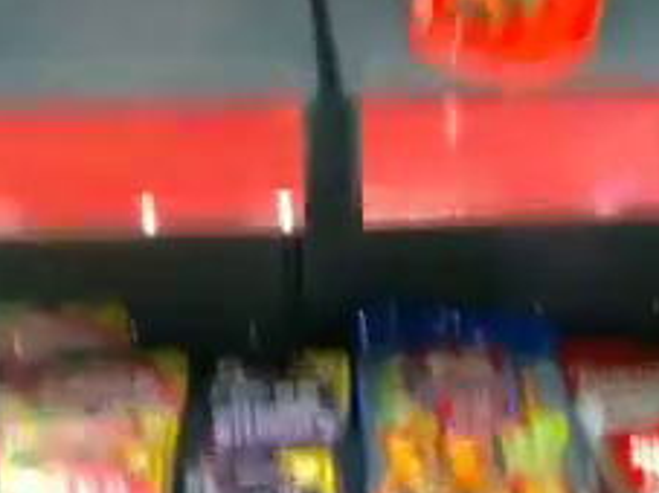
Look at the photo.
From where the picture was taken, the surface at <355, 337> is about 75cm away.
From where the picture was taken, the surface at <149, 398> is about 71cm away.
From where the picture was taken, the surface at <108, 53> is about 33cm away.
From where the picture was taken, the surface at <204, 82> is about 31cm away.
